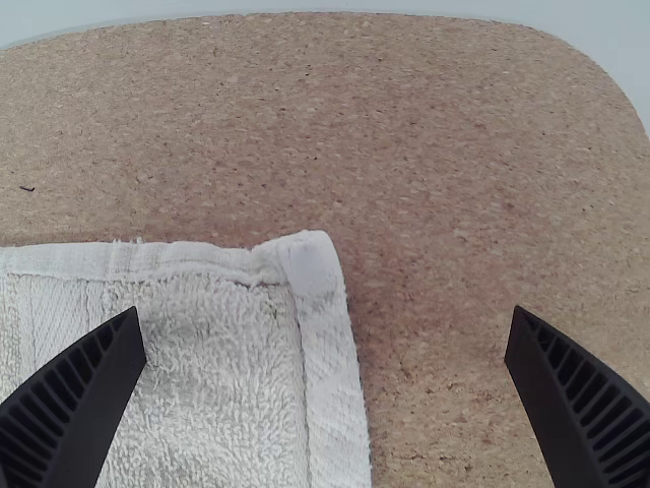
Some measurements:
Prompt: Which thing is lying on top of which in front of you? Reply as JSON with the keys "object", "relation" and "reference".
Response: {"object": "white towel", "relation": "on", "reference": "brown speckled surface"}

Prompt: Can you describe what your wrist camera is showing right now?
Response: I'm looking down at a brown, speckled surface with rounded corners that looks like cork, with a paler surface visible beyond its edge. A piece of white fabric with a hemmed border lies in the lower left. My two dark, ridged gripper fingers show at the lower left and lower right.

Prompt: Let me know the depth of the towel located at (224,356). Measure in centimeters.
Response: 12.6

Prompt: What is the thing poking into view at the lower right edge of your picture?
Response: It's one of my dark, ridged gripper fingers.

